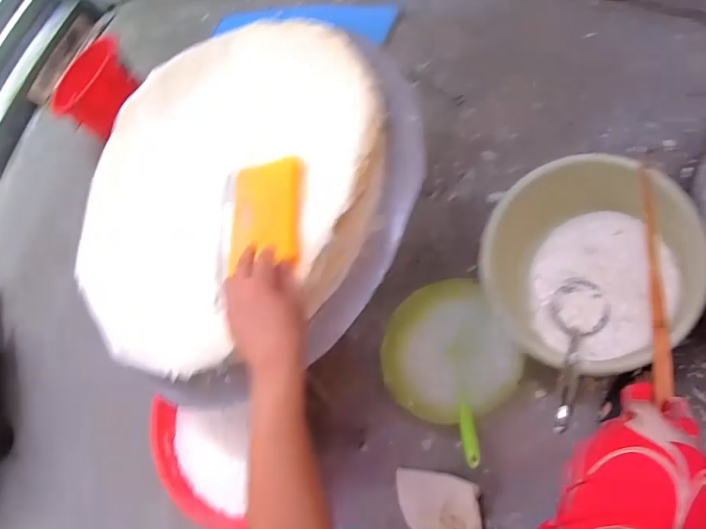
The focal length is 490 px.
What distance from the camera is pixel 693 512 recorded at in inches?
9.68

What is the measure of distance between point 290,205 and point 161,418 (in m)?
0.57

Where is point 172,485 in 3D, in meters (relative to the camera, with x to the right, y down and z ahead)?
(-0.384, 0.413, 0.840)

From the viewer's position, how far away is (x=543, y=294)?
2.457 feet

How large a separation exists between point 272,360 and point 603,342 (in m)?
0.55

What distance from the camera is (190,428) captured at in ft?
2.82

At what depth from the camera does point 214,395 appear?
61.0cm

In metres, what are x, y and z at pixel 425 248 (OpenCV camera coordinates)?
(0.134, -0.029, 0.889)

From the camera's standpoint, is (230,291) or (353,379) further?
(353,379)

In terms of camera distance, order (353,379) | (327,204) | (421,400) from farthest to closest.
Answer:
(353,379) > (421,400) > (327,204)

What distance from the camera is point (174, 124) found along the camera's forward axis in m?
0.68

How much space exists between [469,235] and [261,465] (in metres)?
0.60

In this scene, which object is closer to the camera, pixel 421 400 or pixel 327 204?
pixel 327 204

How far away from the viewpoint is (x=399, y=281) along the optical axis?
883mm

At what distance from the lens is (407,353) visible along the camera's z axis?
2.459ft

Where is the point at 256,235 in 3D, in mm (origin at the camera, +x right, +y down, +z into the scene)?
(-116, -34, 569)

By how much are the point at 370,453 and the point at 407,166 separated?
490 mm

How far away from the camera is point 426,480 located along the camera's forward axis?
74.1 centimetres

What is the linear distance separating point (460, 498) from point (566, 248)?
0.46 m

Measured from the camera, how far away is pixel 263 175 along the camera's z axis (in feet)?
1.95

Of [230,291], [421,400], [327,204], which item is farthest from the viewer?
[421,400]

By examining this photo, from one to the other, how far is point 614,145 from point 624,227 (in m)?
0.20
